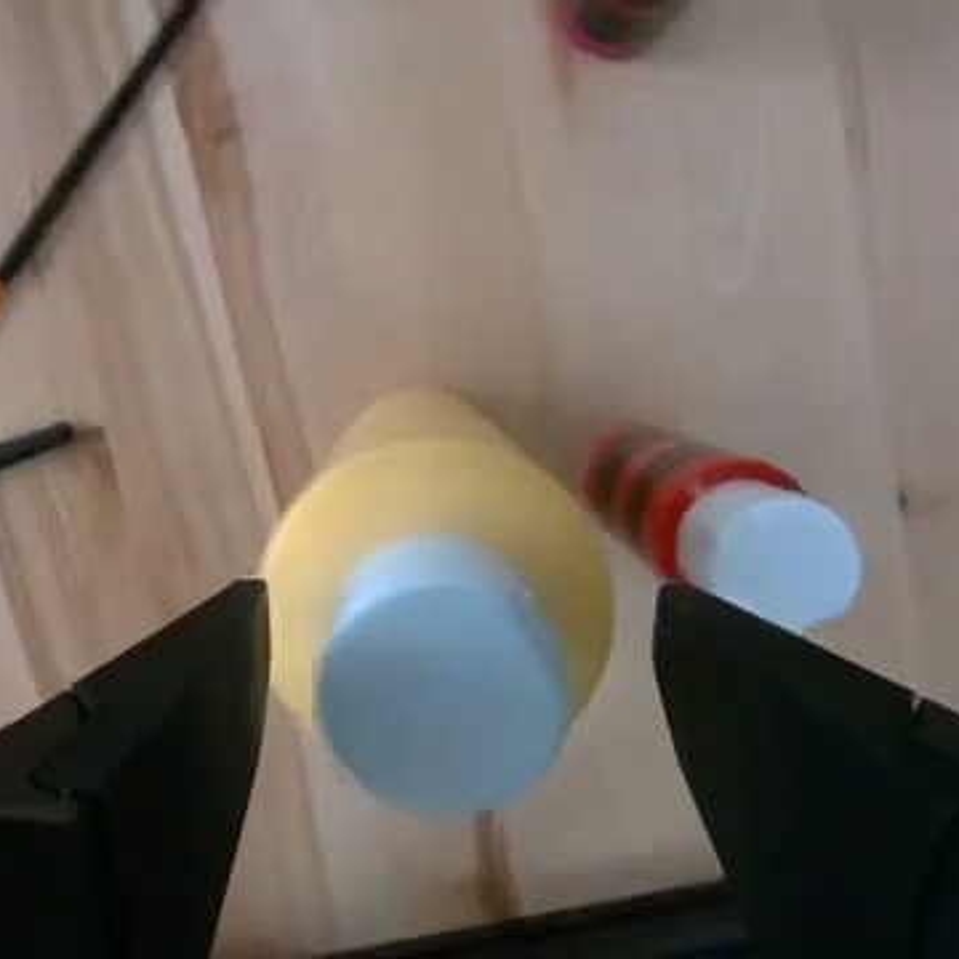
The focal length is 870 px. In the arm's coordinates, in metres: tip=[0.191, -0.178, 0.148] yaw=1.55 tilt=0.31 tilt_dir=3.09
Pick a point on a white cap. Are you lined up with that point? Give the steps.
White cap: at (440, 677)
Going straight down, the gripper lands at: (461, 639)
Gap right in the image ≈ -0.004 m
Gap up in the image ≈ -0.001 m
Image right, in the arm's axes = (cos(yaw), sin(yaw)) = (cos(1.55), sin(1.55)) = (0.021, 1.000)
Image up, in the arm's axes = (-sin(yaw), cos(yaw)) = (-1.000, 0.021)
Move = gap right · image right + gap up · image up = -0.004 · (0.021, 1.000) + (-0.001) · (-1.000, 0.021) = (0.001, -0.004) m
Goal = tip + move = (0.191, -0.178) + (0.001, -0.004) = (0.192, -0.182) m
Length of the move = √(0.001² + (-0.004)²) = 0.004 m
Lined up (within 0.02 m)? 0.004 < 0.02, so yes
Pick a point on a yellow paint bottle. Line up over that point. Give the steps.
Yellow paint bottle: at (430, 534)
Going straight down, the gripper lands at: (461, 639)
Gap right in the image ≈ -0.004 m
Gap up in the image ≈ 0.013 m
Image right, in the arm's axes = (cos(yaw), sin(yaw)) = (cos(1.55), sin(1.55)) = (0.021, 1.000)
Image up, in the arm's axes = (-sin(yaw), cos(yaw)) = (-1.000, 0.021)
Move = gap right · image right + gap up · image up = -0.004 · (0.021, 1.000) + 0.013 · (-1.000, 0.021) = (-0.013, -0.004) m
Goal = tip + move = (0.191, -0.178) + (-0.013, -0.004) = (0.178, -0.182) m
Length of the move = √((-0.013)² + (-0.004)²) = 0.014 m
Lined up before the move (within 0.02 m)? 0.014 < 0.02, so yes
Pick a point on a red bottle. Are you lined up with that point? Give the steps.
Red bottle: at (712, 520)
Going straight down, the gripper lands at: (461, 639)
Gap right in the image ≈ 0.053 m
Gap up in the image ≈ 0.011 m
Image right, in the arm's axes = (cos(yaw), sin(yaw)) = (cos(1.55), sin(1.55)) = (0.021, 1.000)
Image up, in the arm's axes = (-sin(yaw), cos(yaw)) = (-1.000, 0.021)
Move = gap right · image right + gap up · image up = 0.053 · (0.021, 1.000) + 0.011 · (-1.000, 0.021) = (-0.010, 0.053) m
Goal = tip + move = (0.191, -0.178) + (-0.010, 0.053) = (0.181, -0.125) m
Length of the move = √((-0.010)² + 0.053²) = 0.054 m
Lined up (within 0.02 m)? 0.054 ≥ 0.02, so no
